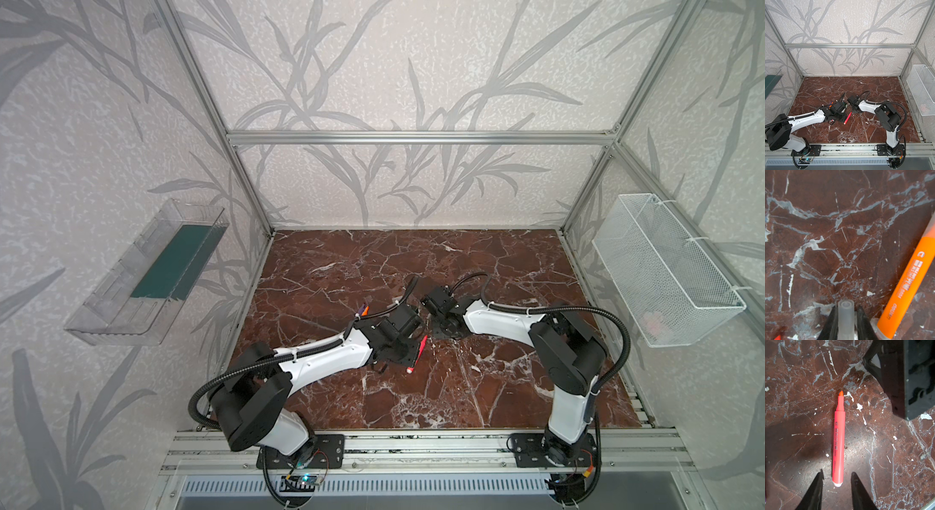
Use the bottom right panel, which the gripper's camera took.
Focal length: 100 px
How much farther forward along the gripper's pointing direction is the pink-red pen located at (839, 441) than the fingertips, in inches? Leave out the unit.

1.9

